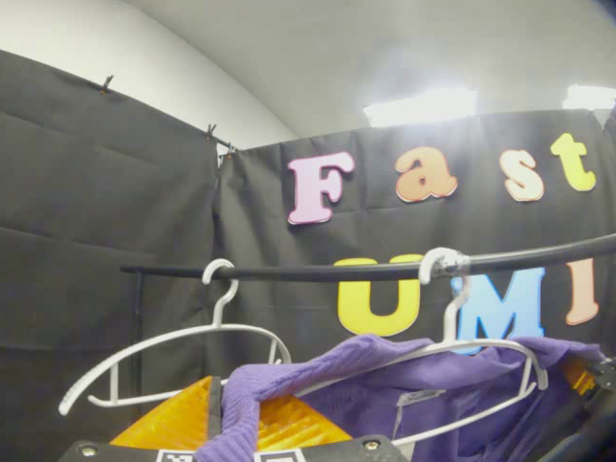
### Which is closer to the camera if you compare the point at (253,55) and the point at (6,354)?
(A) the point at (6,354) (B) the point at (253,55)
A

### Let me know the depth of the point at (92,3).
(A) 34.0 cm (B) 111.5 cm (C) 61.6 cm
B

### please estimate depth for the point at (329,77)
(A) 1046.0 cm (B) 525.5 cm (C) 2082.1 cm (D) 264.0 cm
D

